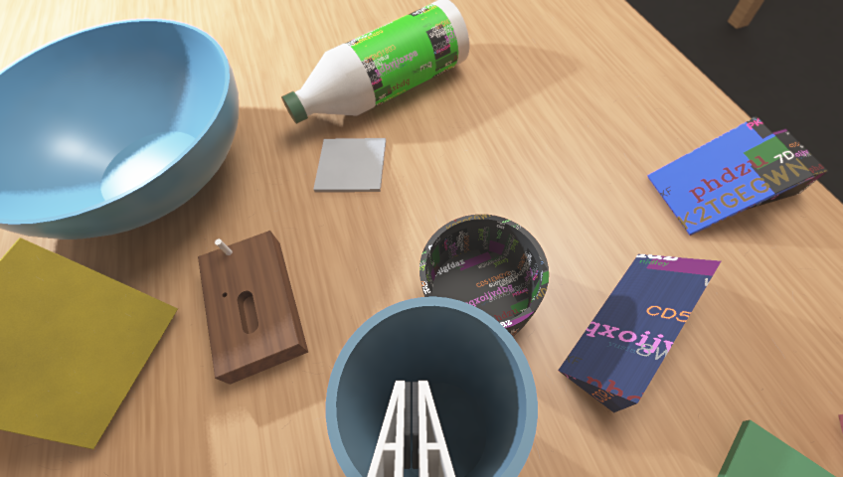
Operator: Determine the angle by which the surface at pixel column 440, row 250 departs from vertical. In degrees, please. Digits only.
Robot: 4
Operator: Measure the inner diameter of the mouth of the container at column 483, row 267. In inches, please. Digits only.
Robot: 3
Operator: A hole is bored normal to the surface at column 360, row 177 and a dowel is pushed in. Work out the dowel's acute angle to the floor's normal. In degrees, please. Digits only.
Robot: 0
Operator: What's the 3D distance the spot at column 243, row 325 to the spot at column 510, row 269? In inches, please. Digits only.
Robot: 9
